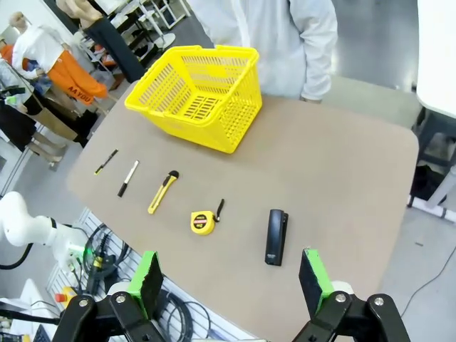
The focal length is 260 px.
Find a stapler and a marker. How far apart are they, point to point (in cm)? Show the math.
Stapler: pixel (278, 216), depth ≈ 52.5 cm
Marker: pixel (137, 163), depth ≈ 84.3 cm
Gap across the image ≈ 43.2 cm
Depth gap = 84.3 − 52.5 = 31.8 cm
Straight-line distance = √(gap across the image² + depth gap²) = √(43.2² + 31.8²) = 53.6 cm
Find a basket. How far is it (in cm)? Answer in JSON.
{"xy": [198, 92], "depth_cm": 87.0}
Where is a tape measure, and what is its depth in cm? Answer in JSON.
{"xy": [203, 220], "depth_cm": 62.3}
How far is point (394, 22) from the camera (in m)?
1.912
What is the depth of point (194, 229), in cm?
62.1
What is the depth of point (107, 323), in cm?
9.5
